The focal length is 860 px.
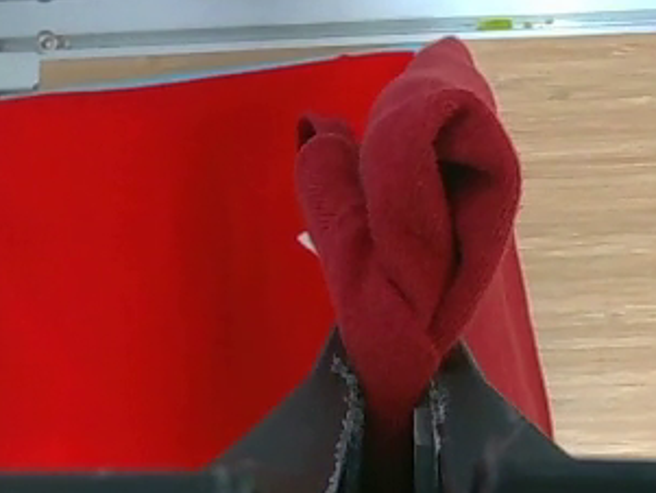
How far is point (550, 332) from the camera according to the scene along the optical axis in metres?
0.41

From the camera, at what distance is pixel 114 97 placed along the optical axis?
0.43m

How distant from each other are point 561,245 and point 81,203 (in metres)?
0.23

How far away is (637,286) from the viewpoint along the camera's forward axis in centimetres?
40.5

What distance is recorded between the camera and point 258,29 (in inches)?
18.17

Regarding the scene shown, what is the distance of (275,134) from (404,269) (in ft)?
1.00

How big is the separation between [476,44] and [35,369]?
0.864 ft

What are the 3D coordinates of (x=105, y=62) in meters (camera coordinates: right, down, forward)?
(-0.117, -0.098, 0.465)

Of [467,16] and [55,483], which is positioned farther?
[467,16]

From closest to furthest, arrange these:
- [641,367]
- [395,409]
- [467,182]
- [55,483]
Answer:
[55,483] < [395,409] < [467,182] < [641,367]

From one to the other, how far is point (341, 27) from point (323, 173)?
341 mm

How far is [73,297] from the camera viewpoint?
0.41 m

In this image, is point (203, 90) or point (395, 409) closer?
point (395, 409)

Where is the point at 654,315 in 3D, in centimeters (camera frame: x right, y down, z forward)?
(15.8, 3.3, 40.2)

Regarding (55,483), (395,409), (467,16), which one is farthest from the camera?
(467,16)

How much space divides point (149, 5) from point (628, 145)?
267mm

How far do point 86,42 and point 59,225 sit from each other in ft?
0.39

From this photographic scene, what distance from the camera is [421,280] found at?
0.12 m

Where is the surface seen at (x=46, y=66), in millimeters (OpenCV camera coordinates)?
(-149, -96, 470)

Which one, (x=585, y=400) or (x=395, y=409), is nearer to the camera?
(x=395, y=409)

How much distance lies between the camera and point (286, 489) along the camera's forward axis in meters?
0.07

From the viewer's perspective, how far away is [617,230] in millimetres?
409

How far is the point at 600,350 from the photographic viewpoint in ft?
1.33
